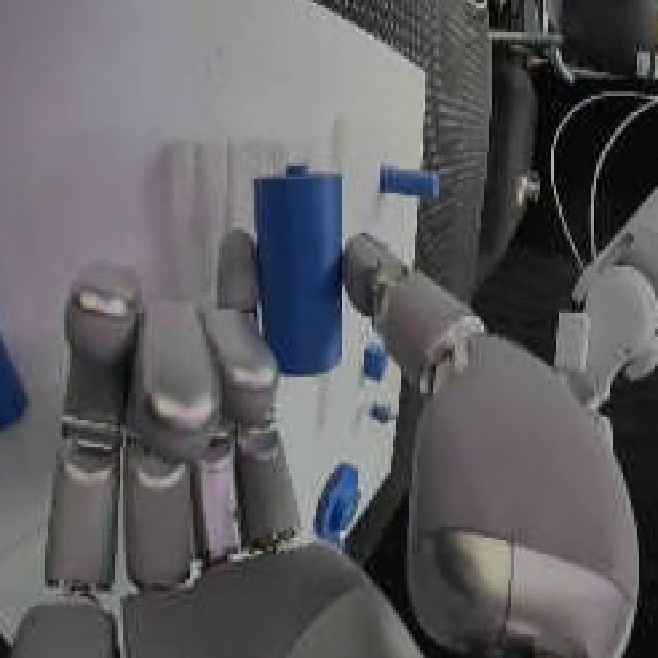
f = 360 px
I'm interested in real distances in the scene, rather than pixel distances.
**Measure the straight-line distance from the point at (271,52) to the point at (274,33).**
It comes to 0.3 in.

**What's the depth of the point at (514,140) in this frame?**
The camera is 50.5 in from the point at (514,140).

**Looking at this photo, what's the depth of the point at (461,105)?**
I'd say 16.8 in.

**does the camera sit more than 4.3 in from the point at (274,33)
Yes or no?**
yes

